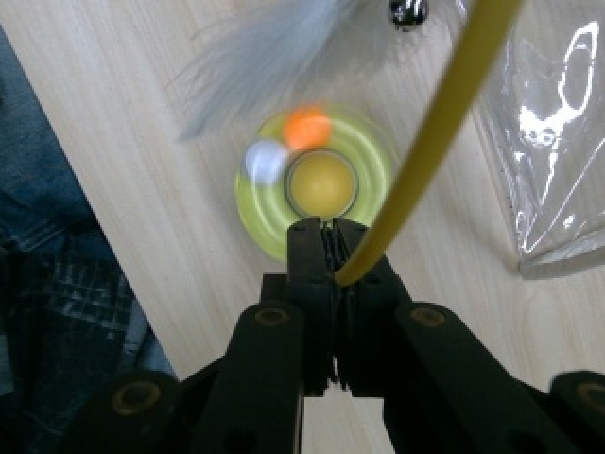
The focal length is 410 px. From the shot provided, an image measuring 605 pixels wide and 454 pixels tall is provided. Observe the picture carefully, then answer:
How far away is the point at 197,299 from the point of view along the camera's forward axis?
276 mm

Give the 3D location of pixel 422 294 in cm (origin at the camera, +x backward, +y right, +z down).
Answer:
(-28.3, 8.2, 4.6)

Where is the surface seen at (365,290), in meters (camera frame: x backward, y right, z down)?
(-0.083, 0.013, 0.013)

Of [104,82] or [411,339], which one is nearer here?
[411,339]

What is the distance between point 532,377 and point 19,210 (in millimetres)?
398

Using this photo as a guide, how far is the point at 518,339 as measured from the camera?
294 mm

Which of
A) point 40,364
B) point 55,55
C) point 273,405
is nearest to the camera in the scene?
point 273,405

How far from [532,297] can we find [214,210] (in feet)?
0.737

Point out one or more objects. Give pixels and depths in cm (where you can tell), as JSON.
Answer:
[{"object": "yellow-green round toy", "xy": [263, 207]}, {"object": "grey feather", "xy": [288, 44], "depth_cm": 24.7}, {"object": "thin yellow wand", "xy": [447, 114]}, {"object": "small bell", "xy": [409, 10]}, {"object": "clear bag", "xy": [588, 142]}]

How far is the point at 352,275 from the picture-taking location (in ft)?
0.277

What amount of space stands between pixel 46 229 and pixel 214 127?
0.565 ft

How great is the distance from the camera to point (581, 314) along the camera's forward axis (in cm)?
29.2

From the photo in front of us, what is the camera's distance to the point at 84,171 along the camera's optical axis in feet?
0.837

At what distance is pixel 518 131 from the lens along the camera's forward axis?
263 millimetres

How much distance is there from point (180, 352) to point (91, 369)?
69 millimetres

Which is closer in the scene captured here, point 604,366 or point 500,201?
point 500,201

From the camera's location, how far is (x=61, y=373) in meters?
0.286

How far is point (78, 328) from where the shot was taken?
0.947 feet
